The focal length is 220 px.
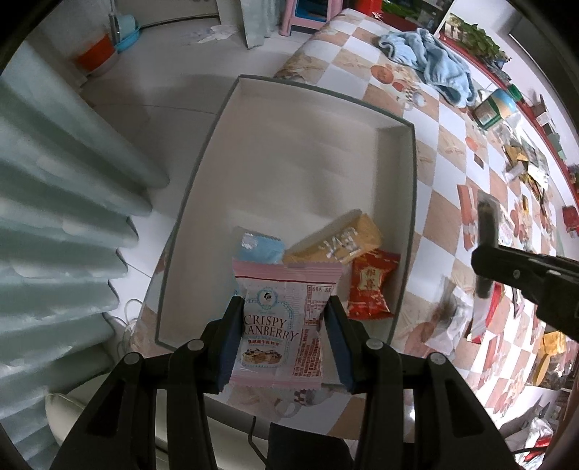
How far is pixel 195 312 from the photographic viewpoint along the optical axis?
19.8 cm

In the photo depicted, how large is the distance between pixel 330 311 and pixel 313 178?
0.157 metres

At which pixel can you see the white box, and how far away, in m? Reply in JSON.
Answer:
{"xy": [203, 174], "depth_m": 0.193}

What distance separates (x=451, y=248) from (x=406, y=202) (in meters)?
0.100

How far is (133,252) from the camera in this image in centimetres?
76.2

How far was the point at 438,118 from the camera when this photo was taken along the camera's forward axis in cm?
24.9

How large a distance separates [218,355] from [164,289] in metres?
0.129

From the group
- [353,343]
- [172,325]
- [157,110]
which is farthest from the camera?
[157,110]

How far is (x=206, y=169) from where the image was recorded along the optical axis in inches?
7.68

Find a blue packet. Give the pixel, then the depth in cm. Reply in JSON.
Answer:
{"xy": [259, 248], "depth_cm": 19.7}

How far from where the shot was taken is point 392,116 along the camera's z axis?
0.203 metres

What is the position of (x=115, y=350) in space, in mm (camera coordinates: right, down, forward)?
(-767, 476, 708)

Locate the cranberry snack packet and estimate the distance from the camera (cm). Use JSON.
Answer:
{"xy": [279, 325], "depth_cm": 9.8}

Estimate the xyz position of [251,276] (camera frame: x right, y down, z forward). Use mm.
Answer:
(-15, 13, 97)

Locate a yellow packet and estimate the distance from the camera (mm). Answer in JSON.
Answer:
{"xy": [337, 242], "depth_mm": 200}

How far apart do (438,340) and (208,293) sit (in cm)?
27.3

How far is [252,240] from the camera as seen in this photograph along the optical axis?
19.5 centimetres

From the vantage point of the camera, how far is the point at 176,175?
799 millimetres

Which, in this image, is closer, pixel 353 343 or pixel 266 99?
pixel 353 343

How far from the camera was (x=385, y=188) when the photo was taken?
223 mm

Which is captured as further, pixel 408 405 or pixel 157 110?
pixel 157 110

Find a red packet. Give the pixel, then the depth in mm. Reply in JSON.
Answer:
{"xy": [371, 286], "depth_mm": 187}
